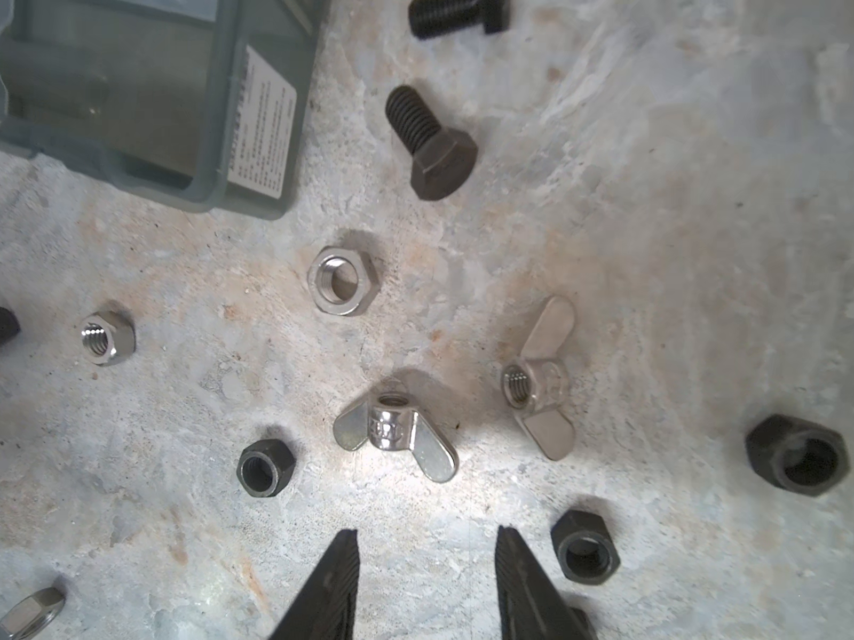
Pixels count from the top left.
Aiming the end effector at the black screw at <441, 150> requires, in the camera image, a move up.
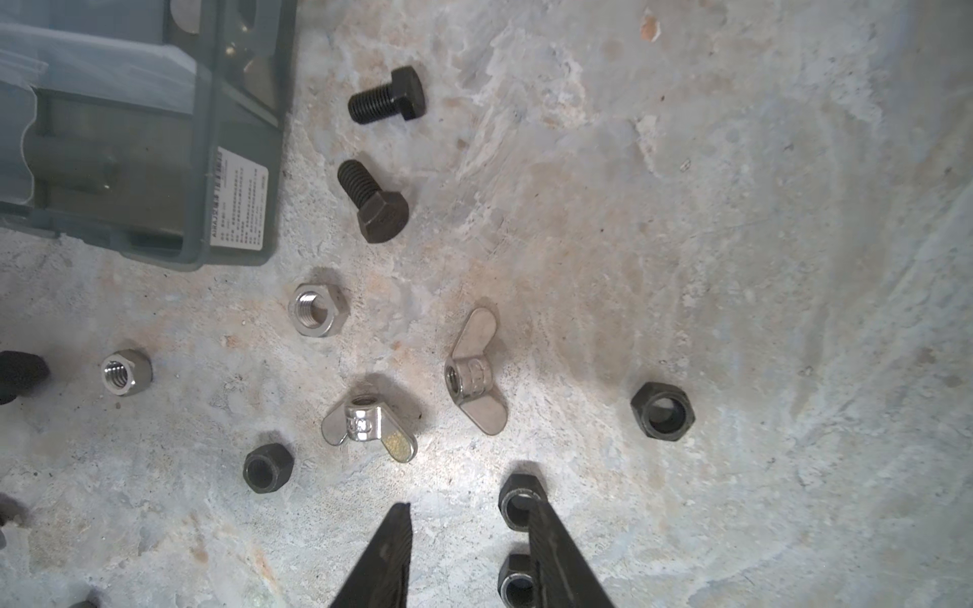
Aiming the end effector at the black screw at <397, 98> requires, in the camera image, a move up.
